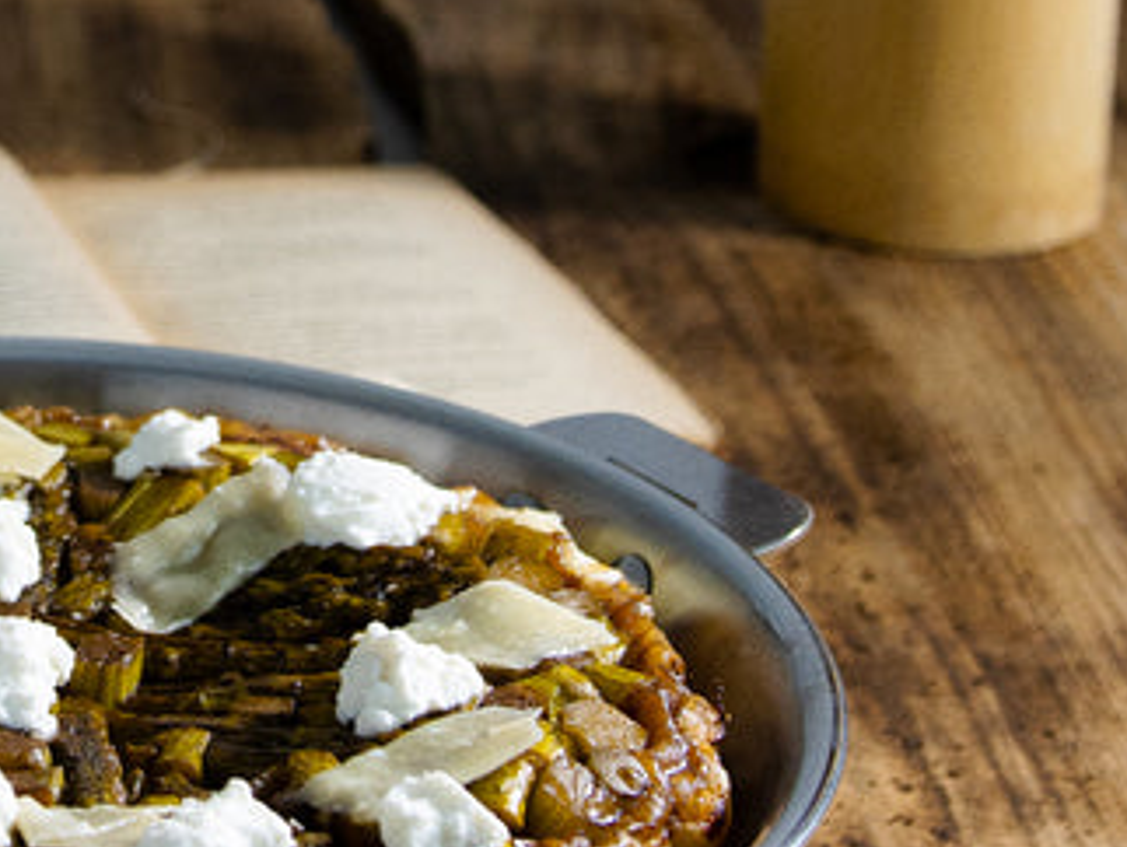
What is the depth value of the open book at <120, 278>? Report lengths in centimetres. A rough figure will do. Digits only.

111

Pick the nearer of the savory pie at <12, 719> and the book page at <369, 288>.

savory pie

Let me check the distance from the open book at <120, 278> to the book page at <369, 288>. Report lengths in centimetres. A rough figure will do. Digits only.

6

